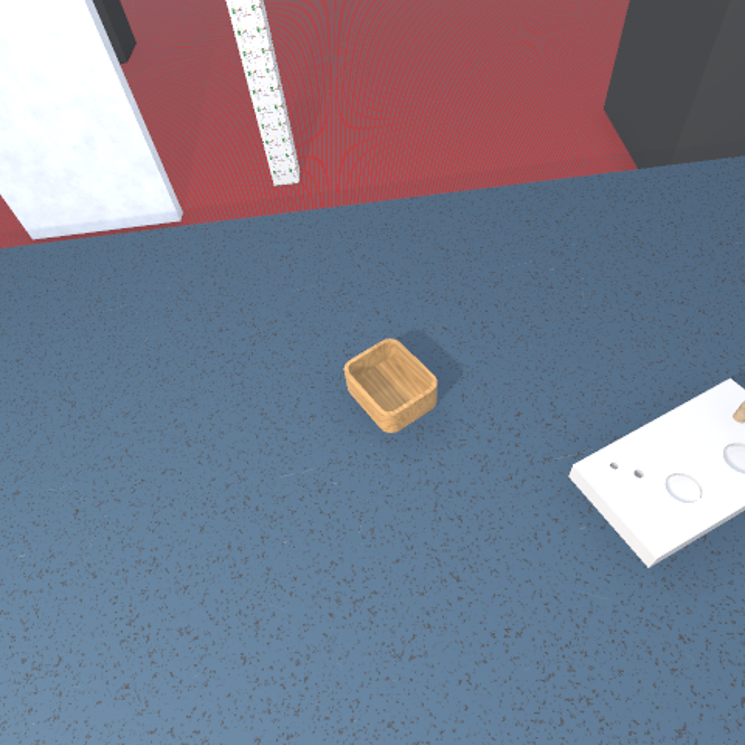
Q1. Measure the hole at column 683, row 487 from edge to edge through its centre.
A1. 2.3 cm

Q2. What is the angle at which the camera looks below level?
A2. 52 deg

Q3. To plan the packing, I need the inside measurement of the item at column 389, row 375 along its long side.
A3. 6.4 cm

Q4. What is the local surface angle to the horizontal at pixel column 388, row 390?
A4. 0 deg

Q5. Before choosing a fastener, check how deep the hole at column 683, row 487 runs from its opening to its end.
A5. 0.3 cm

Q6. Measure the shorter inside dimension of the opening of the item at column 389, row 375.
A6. 5.2 cm

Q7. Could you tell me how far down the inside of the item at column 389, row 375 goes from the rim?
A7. 2.4 cm

